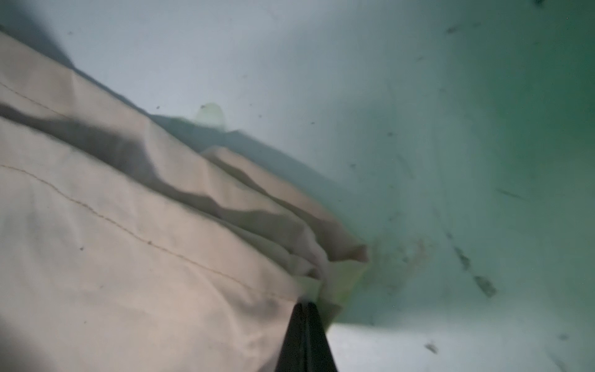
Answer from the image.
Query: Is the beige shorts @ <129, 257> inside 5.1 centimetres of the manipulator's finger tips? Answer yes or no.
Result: no
